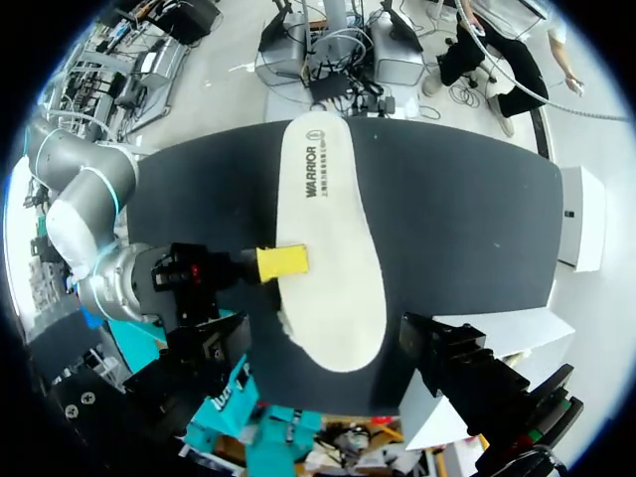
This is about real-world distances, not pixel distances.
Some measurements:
- Checking: how far is point (292, 412) from point (311, 71)?
- 201.6 cm.
- Compute the depth of point (309, 296) in camera coordinates.
- 16.6 cm.
- closer one? point (311, 71) / point (488, 172)
- Point (488, 172).
- For point (211, 108) and point (277, 139), whose distance to the camera is larger?
- Point (211, 108).
- How distant is point (243, 405) from point (309, 296)?
- 43.2 cm.
- closer one? point (243, 405) / point (292, 412)
- Point (243, 405).
- Can you measure point (488, 172) to point (277, 139)?
- 38.7 cm.
